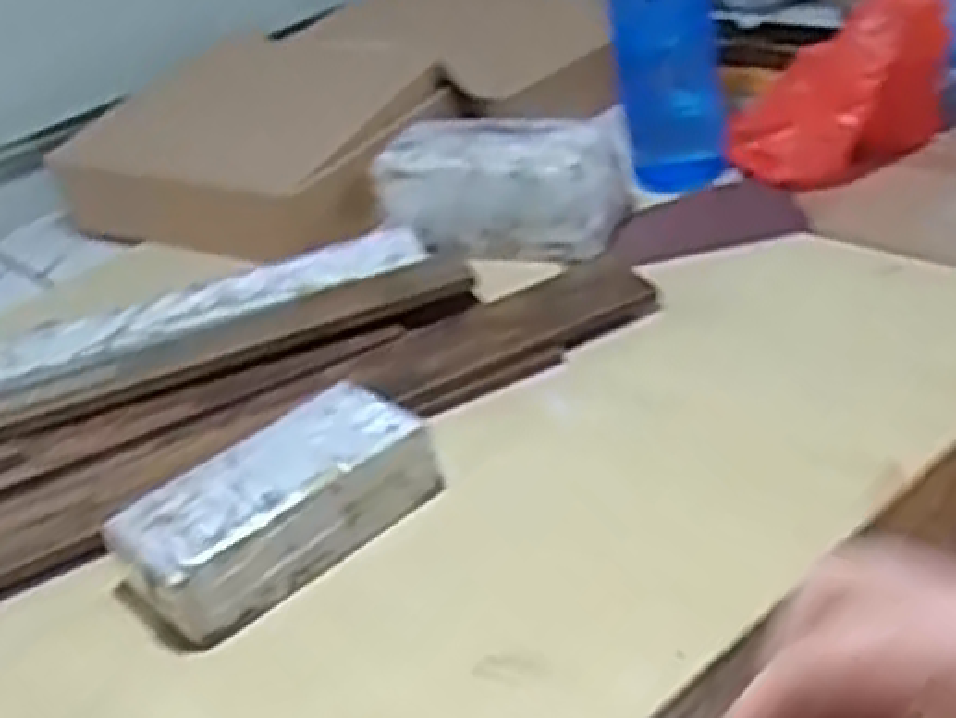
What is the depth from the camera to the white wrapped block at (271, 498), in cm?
85.0
